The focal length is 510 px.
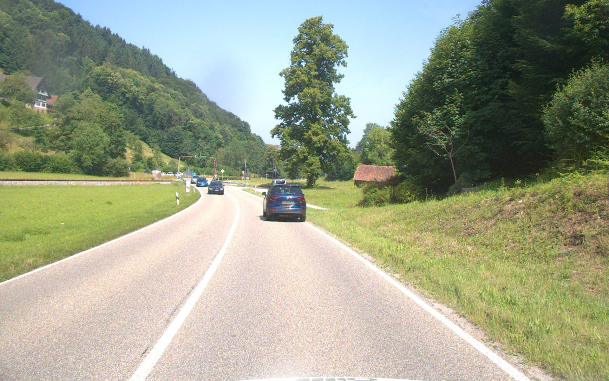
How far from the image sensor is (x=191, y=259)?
35.5 feet

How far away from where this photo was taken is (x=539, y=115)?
2079 centimetres

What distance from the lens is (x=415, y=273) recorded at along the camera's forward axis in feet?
30.6

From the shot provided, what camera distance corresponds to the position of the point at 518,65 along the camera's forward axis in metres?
21.9

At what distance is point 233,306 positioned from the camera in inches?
267

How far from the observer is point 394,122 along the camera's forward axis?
31365 millimetres

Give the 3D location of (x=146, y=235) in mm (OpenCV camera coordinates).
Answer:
(-4915, 1393, 15473)

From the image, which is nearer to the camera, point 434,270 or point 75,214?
point 434,270

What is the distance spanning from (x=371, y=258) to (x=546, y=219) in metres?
3.71

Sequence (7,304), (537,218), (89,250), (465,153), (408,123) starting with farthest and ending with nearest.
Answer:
(408,123), (465,153), (89,250), (537,218), (7,304)

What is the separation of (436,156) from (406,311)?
22534 mm

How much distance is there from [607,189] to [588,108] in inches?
296

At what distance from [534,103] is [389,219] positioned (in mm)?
9157

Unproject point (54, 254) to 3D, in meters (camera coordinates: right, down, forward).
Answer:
(-5.31, 1.33, 10.66)

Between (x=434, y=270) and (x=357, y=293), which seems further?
(x=434, y=270)

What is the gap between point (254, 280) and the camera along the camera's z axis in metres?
8.45

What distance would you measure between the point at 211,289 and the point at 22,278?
3.28 metres

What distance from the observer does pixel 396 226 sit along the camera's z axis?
15547mm

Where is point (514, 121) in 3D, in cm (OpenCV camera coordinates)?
(1043, -320, 2607)

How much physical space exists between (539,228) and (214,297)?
6.65m

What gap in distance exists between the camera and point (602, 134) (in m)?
14.6

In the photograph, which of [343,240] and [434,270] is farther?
[343,240]

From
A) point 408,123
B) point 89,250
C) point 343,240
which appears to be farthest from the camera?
point 408,123
